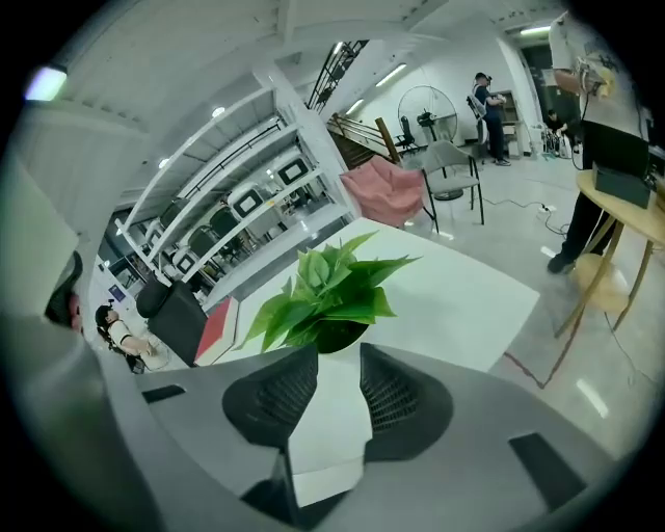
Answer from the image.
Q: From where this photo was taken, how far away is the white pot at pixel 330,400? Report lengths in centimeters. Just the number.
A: 18.8
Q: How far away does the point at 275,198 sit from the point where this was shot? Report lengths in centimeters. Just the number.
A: 119.5
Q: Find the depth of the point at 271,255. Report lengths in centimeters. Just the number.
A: 154.3
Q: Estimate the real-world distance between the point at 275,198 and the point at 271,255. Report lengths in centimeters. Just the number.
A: 58.5
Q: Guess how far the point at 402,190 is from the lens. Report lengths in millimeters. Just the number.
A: 1529
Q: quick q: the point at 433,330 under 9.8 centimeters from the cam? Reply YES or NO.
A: NO
